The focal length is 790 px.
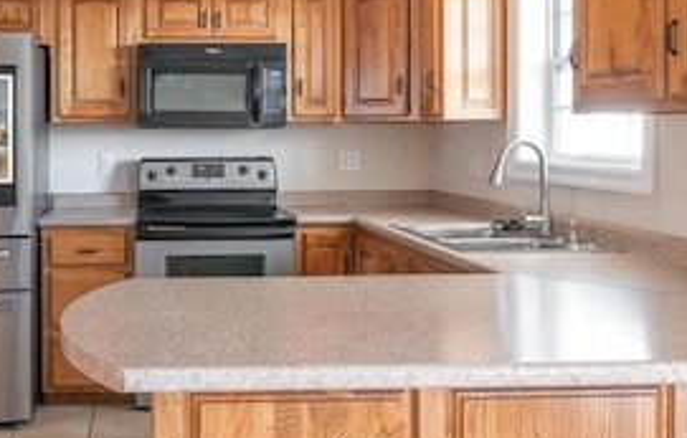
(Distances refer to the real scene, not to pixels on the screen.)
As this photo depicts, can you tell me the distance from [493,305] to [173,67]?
8.15 feet

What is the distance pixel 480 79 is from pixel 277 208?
126cm

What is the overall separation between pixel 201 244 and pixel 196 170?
1.97ft

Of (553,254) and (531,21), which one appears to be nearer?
(553,254)

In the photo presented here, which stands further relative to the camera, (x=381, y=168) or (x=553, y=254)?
(x=381, y=168)

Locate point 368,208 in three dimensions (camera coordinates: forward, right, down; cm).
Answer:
(451, 12, -6)

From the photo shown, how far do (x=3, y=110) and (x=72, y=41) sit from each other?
2.37 feet

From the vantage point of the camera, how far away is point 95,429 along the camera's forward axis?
3437mm

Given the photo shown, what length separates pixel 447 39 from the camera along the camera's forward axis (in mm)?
3666

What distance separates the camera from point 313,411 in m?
1.43

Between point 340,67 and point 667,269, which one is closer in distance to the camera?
point 667,269

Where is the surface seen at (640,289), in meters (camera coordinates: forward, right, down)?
(2.21, 0.72, 0.17)

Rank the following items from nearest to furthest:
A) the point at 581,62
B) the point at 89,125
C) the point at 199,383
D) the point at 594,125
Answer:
the point at 199,383
the point at 581,62
the point at 594,125
the point at 89,125

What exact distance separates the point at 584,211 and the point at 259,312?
183cm

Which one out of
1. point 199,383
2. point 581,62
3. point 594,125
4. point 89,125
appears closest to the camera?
point 199,383

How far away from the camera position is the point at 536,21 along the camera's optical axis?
11.7 feet

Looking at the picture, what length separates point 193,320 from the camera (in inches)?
63.4

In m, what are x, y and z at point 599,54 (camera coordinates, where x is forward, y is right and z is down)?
(2.31, 0.68, -0.46)

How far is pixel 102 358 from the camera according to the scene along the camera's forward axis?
131cm

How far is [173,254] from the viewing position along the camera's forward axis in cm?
373

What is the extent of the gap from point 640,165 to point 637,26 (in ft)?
2.77

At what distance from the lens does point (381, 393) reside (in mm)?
1460

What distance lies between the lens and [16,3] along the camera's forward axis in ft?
12.3
